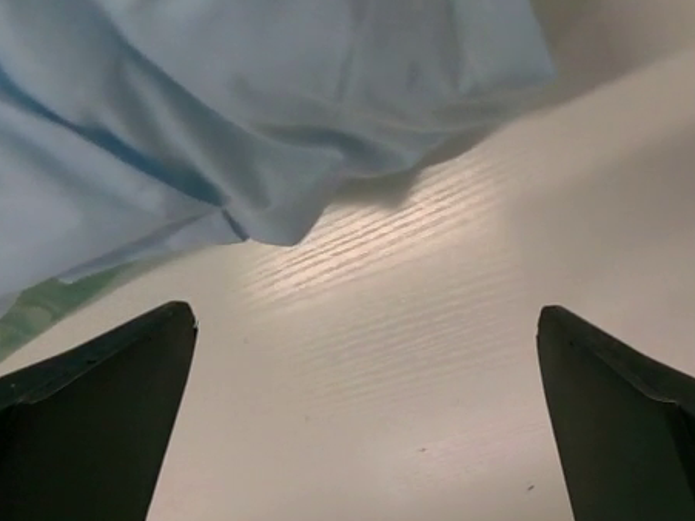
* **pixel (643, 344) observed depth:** 29.9 cm
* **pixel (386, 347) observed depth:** 35.8 cm
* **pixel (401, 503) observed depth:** 37.0 cm
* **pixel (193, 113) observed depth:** 23.3 cm
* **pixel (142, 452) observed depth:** 12.3 cm
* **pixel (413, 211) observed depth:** 33.7 cm
